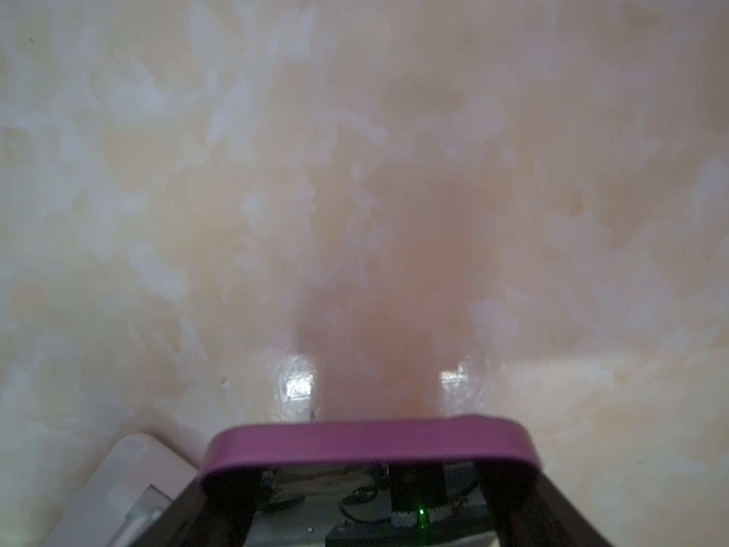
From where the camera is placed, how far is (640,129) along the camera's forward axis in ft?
0.322

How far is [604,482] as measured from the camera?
5.06 inches

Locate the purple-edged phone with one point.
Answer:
[367,447]

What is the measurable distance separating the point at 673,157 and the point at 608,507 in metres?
0.134

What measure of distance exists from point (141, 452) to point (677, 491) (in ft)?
0.742

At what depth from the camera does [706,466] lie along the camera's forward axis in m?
0.124

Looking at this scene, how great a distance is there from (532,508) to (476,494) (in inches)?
0.85

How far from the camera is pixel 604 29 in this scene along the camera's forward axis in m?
0.093

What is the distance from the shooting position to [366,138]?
0.339 feet

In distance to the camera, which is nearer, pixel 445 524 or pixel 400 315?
pixel 445 524

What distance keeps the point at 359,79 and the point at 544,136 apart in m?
0.063

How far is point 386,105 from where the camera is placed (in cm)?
10.1

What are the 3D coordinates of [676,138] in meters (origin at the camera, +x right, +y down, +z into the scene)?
(0.101, -0.041, 0.098)

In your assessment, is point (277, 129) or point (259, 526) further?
point (277, 129)

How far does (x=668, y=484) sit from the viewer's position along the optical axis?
0.417 ft

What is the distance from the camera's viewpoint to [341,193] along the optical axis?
108 mm

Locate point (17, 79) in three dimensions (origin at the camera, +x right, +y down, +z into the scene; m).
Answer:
(-0.117, -0.062, 0.105)
